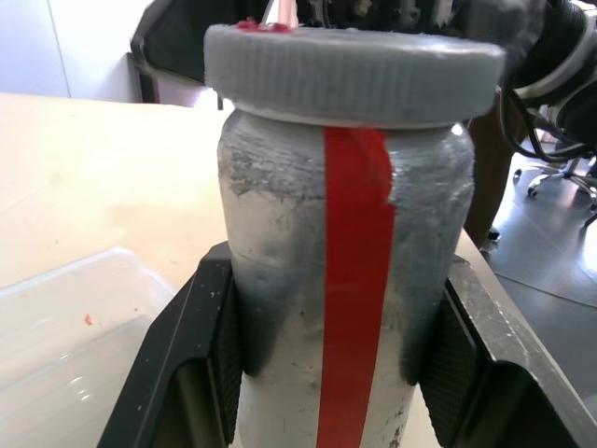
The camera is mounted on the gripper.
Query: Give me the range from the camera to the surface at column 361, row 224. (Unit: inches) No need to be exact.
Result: 2
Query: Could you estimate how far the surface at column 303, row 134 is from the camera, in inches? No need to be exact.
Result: 2
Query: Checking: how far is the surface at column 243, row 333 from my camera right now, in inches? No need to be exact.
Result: 3
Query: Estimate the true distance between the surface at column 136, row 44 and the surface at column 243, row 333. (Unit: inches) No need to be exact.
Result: 3
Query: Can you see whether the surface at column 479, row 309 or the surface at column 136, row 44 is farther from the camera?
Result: surface at column 136, row 44
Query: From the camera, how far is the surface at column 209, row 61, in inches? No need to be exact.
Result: 2
